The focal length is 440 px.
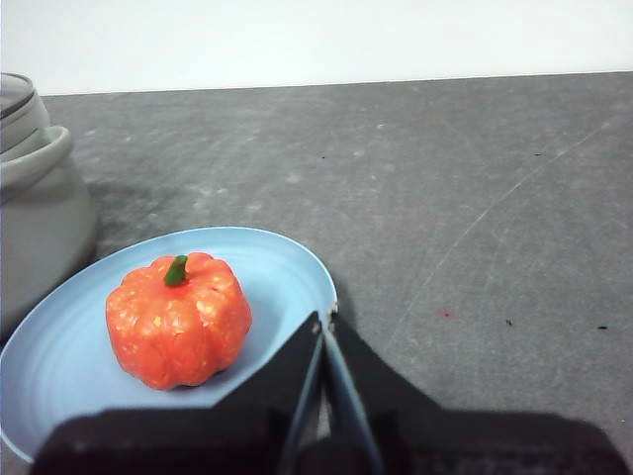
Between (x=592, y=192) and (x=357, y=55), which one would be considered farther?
(x=357, y=55)

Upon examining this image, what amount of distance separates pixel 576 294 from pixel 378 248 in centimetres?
14.0

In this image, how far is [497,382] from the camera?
0.807 ft

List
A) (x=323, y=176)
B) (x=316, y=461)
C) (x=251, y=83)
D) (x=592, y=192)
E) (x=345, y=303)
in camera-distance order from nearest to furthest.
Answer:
(x=316, y=461) → (x=345, y=303) → (x=592, y=192) → (x=323, y=176) → (x=251, y=83)

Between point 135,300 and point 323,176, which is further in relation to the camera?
point 323,176

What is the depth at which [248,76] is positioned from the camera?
774 mm

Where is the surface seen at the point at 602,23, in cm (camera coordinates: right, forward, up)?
(39.2, 62.8, 30.1)

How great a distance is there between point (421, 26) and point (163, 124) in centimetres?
41.3

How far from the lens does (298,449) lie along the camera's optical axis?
0.273 ft

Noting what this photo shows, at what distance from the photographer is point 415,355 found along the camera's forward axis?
10.48 inches

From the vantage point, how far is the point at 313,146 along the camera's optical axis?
53.8cm

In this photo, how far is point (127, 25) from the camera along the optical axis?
2.508 ft

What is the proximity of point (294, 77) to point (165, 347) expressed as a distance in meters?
0.624

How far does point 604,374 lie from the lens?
243mm

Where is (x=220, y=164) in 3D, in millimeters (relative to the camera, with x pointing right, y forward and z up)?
(-122, 522, 84)

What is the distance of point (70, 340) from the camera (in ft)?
0.970

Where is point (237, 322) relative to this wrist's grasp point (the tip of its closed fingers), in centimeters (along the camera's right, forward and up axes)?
(-4.9, 11.8, -2.3)

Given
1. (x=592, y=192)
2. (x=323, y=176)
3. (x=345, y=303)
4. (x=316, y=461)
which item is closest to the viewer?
(x=316, y=461)

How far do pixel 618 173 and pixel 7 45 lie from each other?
1003 mm

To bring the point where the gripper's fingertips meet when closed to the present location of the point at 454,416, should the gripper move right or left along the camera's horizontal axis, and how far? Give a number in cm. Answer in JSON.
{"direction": "right", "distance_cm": 1.7}

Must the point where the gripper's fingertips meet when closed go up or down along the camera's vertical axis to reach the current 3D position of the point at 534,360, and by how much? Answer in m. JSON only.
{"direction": "down", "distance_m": 0.045}

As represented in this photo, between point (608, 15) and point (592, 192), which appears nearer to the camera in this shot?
point (592, 192)

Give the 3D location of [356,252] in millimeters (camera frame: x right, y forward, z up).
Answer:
(26, 355, -13)

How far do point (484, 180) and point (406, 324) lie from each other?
0.205m

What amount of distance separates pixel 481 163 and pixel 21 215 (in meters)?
0.396

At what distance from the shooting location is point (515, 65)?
68.3 centimetres

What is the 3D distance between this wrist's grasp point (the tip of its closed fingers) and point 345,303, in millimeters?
177
